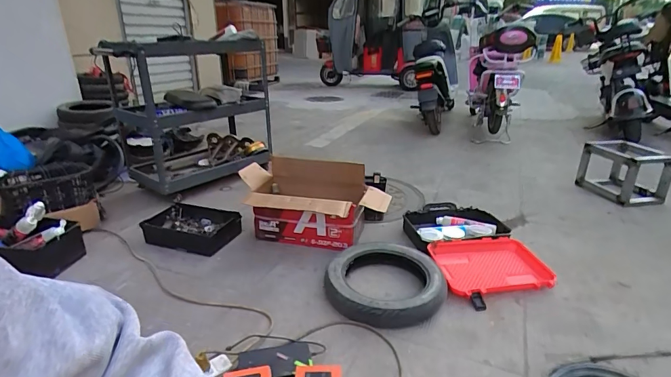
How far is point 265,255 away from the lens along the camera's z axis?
139.2 centimetres

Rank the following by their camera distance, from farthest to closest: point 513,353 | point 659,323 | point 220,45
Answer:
point 220,45
point 659,323
point 513,353

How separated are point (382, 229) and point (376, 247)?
293 mm

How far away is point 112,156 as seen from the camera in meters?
2.018

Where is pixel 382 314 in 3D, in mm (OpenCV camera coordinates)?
(126, 337, 1040)

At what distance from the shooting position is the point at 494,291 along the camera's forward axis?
46.72 inches

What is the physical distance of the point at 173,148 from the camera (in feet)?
7.471

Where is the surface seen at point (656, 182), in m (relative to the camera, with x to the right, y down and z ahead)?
(1.469, -0.029, 1.785)

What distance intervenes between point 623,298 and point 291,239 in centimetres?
107.6

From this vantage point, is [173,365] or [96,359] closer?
[96,359]

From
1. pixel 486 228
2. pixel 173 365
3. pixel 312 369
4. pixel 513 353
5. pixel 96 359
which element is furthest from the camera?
pixel 486 228

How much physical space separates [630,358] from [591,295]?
0.779ft

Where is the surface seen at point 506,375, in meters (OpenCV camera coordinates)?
(0.403, 0.442, 0.919)

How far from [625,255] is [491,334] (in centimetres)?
70.1

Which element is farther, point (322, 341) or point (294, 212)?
point (294, 212)

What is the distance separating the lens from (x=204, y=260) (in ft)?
4.395

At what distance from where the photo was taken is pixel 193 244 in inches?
55.16

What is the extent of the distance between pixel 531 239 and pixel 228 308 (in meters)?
1.164

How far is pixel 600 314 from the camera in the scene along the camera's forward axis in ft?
3.689

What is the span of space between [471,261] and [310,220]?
57.2cm

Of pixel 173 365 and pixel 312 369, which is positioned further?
pixel 312 369

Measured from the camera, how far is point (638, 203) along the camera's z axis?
1769 millimetres

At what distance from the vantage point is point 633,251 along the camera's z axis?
1.390 metres
